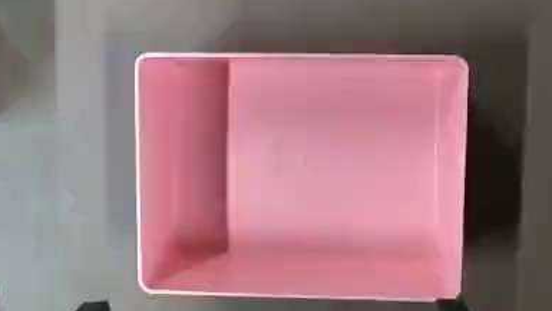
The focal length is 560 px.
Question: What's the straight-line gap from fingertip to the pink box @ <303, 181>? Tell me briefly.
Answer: From the fingertips, the distance to the pink box @ <303, 181> comes to 408 millimeters.

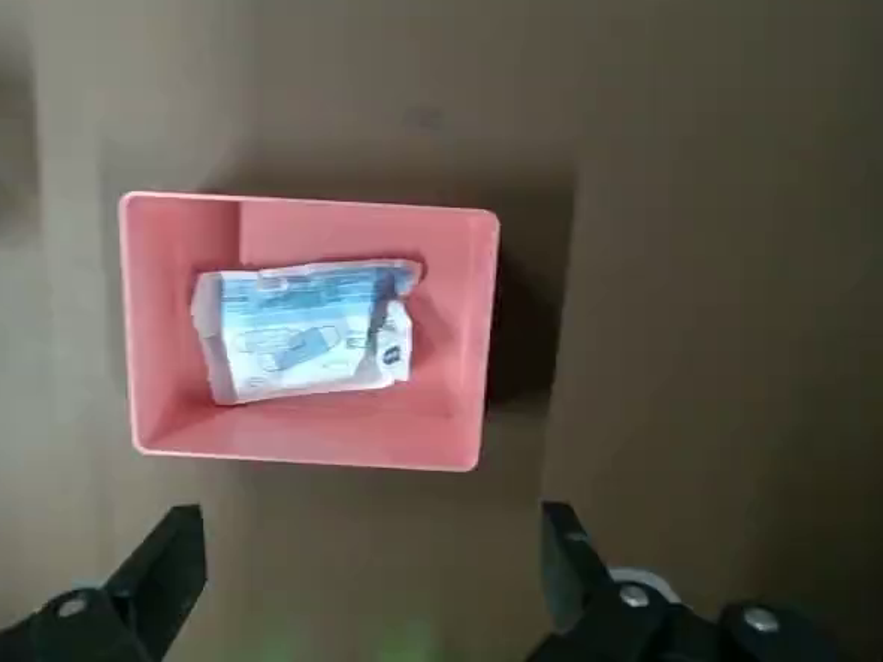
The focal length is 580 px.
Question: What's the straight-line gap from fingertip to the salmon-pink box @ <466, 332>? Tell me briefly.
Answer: From the fingertips, the distance to the salmon-pink box @ <466, 332> comes to 379 millimeters.

